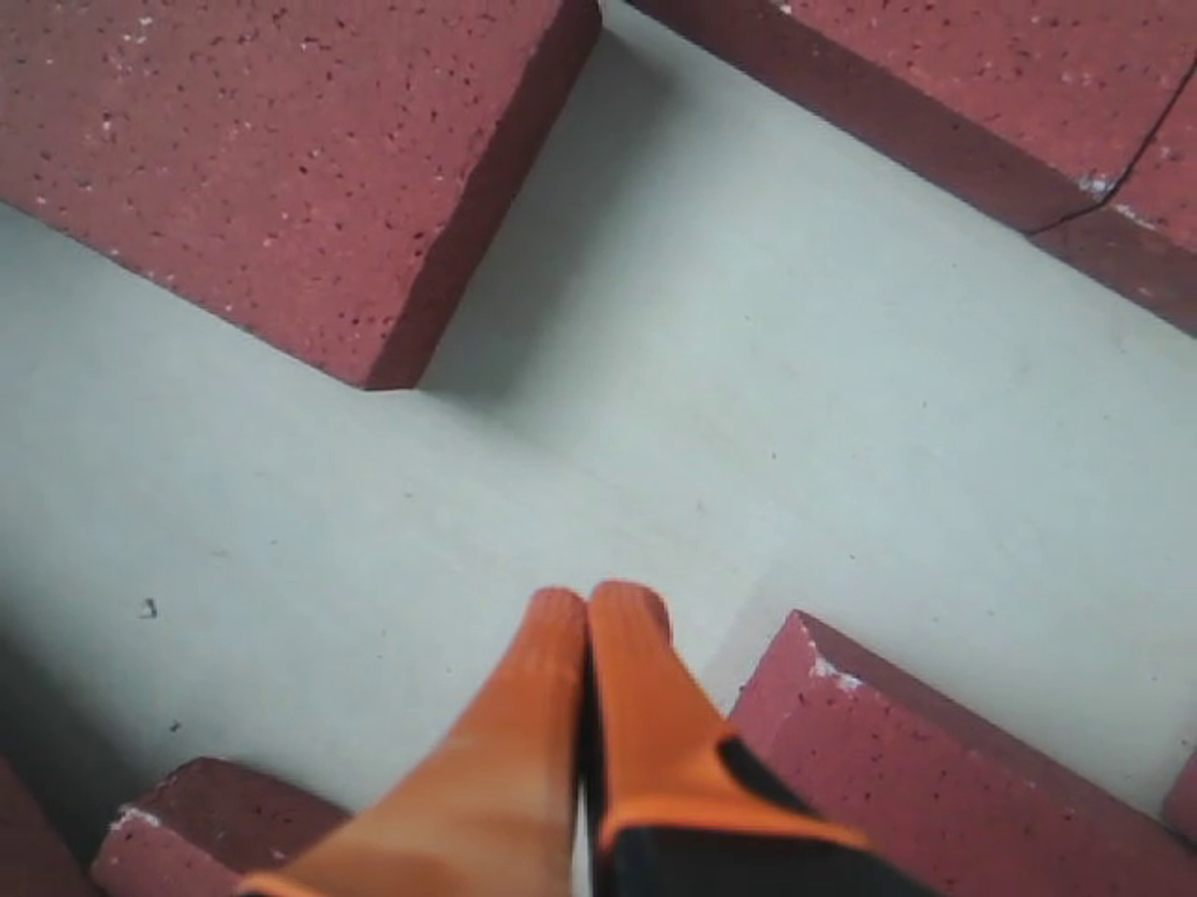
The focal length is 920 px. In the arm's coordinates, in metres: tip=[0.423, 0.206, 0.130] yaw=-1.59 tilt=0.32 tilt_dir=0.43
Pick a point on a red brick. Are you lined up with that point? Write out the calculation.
Red brick: at (217, 821)
Going straight down, the gripper lands at: (656, 484)
Offset right in the image ~ -0.110 m
Offset up in the image ~ -0.087 m
Image right, in the arm's axes = (cos(yaw), sin(yaw)) = (cos(-1.59), sin(-1.59)) = (-0.019, -1.000)
Image up, in the arm's axes = (-sin(yaw), cos(yaw)) = (1.000, -0.019)
Move = offset right * image right + offset up * image up = -0.110 * (-0.019, -1.000) + (-0.087) * (1.000, -0.019) = (-0.085, 0.112) m
Target = tip + move = (0.423, 0.206) + (-0.085, 0.112) = (0.338, 0.318) m
Distance to move = sqrt((-0.085)**2 + 0.112**2) = 0.141 m
Lined up (within 0.02 m)? 0.141 >= 0.02, so no
